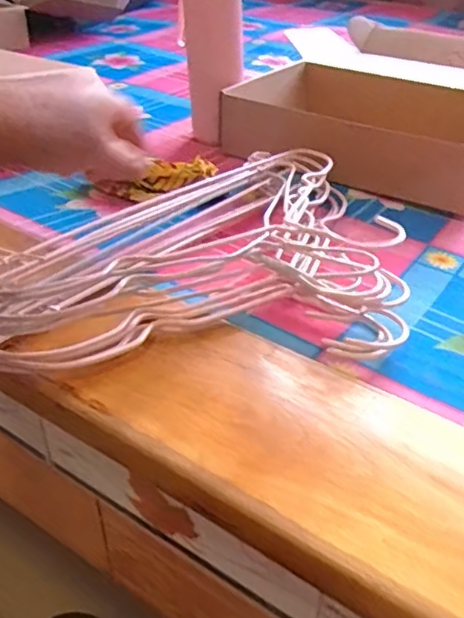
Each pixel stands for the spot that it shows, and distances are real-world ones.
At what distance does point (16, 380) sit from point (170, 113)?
29.40 inches

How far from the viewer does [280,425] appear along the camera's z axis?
1.292 ft

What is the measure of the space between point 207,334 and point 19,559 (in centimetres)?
90.2

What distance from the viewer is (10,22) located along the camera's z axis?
120.9 cm

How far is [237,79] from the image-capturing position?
2.697 feet

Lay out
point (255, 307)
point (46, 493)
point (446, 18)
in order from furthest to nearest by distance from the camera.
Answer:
point (446, 18)
point (46, 493)
point (255, 307)

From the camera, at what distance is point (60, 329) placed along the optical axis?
0.441m

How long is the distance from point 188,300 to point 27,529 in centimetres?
88.7

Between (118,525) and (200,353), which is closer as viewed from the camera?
(200,353)

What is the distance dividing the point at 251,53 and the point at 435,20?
75.7cm

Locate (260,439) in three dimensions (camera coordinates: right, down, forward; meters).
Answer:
(0.019, 0.083, 0.384)

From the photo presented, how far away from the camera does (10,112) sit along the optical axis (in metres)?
0.318

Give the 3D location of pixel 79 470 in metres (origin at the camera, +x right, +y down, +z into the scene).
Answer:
(-0.121, 0.129, 0.493)

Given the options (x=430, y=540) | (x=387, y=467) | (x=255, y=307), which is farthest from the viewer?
(x=255, y=307)

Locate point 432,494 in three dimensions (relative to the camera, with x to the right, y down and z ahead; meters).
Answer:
(0.120, 0.110, 0.353)

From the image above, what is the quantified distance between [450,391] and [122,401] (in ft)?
0.790

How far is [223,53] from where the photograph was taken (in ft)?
2.584

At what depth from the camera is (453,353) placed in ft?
1.574

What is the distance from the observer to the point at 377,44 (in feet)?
3.861

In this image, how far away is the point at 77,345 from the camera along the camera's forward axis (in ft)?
1.433

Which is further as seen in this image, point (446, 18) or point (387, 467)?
point (446, 18)

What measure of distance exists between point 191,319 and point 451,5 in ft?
5.838

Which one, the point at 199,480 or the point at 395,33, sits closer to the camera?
the point at 199,480
